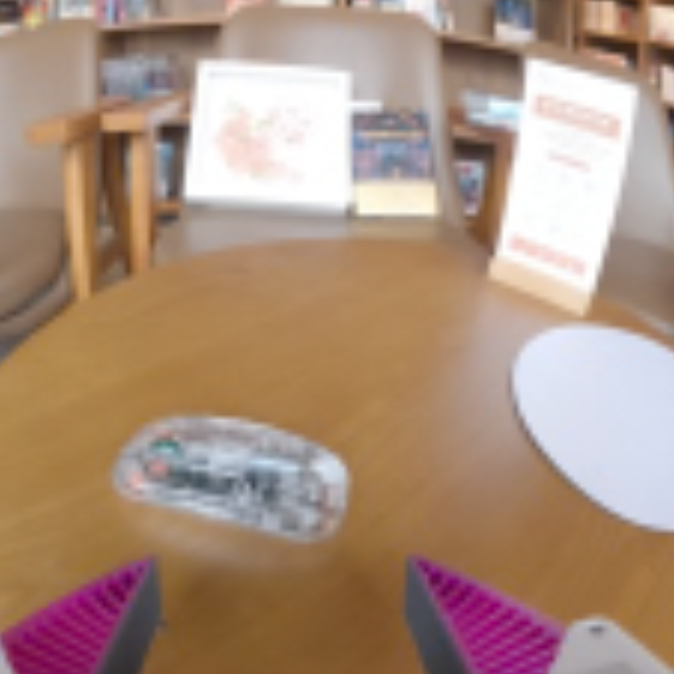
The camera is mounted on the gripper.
Prompt: Estimate how far the spot at (68,468) lies from the spot at (325,134) in the physical scene. Measure in inches. Number only.
Response: 32.6

Prompt: Distance of the spot at (68,468) from the lens? Measure in inches. Number only.
Response: 9.8

Prompt: What's the depth to the spot at (301,444)? Measure in inches. Number only.
Response: 10.8

Prompt: Looking at this photo, what's the depth of the spot at (8,74)? Measure in inches. Number only.
Response: 33.8

